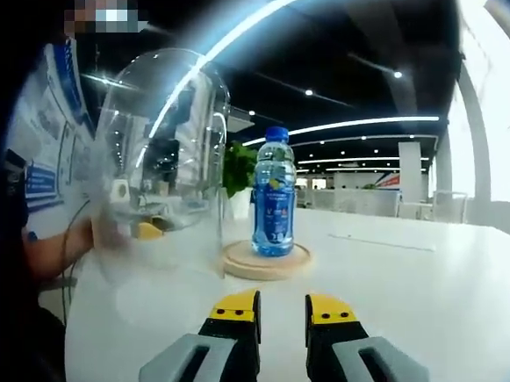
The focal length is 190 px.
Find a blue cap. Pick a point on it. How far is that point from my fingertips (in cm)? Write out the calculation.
Where the fingertips would meet: pixel (299, 278), depth ≈ 12.8 cm
Blue cap: pixel (277, 133), depth ≈ 28.5 cm
Forward = object depth − fingertip depth = 28.5 − 12.8 = 15.7 cm
Right of the fingertips ≈ -2.1 cm
Down from the fingertips ≈ -16.6 cm
Total distance = √(forward² + right² + down²) = √(15.7² + (-2.1)² + (-16.6)²) = 22.9 cm
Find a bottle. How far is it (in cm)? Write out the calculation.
Location: (275, 171)
Edge pixels: (254, 191), (294, 192)
Apparent size = √((294 − 254)² + (192 − 191)²) = 40 px
True size ≈ 6.2 cm
Distance = focal length × true size ÷ apparent size = 190 × 6.2 ÷ 40 = 29.4 cm
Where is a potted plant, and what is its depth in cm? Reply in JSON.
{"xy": [240, 158], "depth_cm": 65.5}
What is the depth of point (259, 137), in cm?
486.2
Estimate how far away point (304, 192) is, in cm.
508.4
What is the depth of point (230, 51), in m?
1.94
